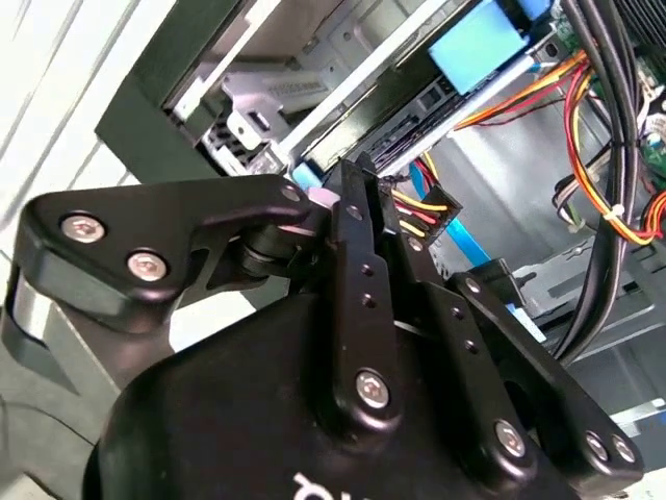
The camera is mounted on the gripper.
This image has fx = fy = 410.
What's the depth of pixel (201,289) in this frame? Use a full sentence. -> Pixel (201,289) appears at a camera distance of 107 mm.
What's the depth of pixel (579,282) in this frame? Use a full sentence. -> Pixel (579,282) appears at a camera distance of 262 mm.
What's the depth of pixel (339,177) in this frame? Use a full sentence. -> Pixel (339,177) appears at a camera distance of 143 mm.
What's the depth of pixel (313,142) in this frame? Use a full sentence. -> Pixel (313,142) appears at a camera distance of 179 mm.
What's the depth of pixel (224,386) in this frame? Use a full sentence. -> Pixel (224,386) appears at a camera distance of 63 mm.
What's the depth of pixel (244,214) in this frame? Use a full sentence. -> Pixel (244,214) appears at a camera distance of 101 mm.
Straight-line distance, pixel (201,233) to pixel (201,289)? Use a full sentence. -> Between pixel (201,233) and pixel (201,289), the distance is 22 mm.
